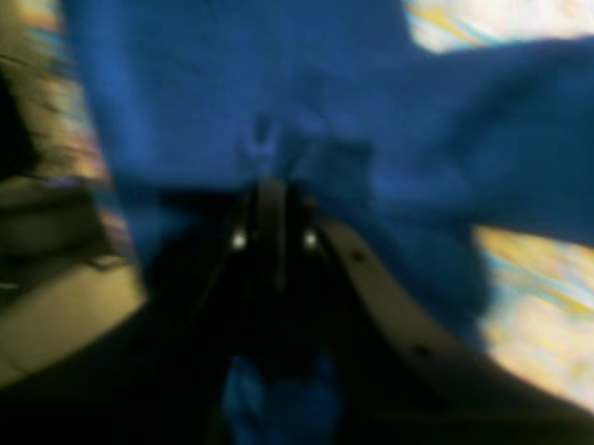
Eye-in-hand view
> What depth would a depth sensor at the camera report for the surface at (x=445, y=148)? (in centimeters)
16.5 centimetres
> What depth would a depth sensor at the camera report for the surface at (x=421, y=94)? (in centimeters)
15.9 centimetres
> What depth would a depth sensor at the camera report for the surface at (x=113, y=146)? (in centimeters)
14.7 centimetres
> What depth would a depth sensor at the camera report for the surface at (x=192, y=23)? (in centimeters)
14.3 centimetres
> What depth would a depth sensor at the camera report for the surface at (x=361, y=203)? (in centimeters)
16.5 centimetres
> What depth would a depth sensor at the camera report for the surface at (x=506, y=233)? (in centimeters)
18.6 centimetres
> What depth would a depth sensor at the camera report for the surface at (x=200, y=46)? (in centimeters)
14.4 centimetres
